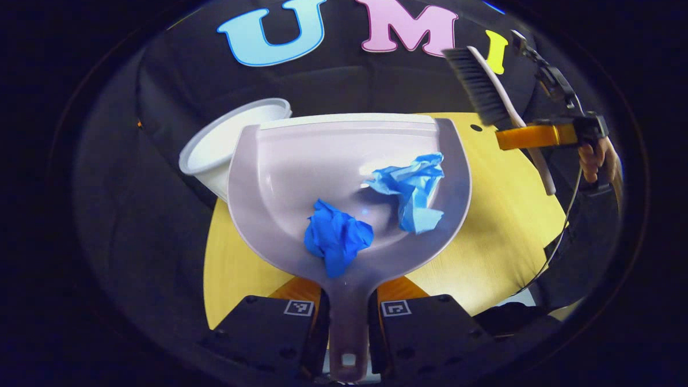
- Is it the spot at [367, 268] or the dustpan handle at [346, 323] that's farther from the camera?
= spot at [367, 268]
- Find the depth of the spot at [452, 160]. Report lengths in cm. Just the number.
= 13.8
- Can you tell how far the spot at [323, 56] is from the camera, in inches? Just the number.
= 9.3
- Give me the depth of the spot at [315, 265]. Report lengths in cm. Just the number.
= 12.5
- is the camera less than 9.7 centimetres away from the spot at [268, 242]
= no
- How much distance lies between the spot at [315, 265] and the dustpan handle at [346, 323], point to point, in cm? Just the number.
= 5.4
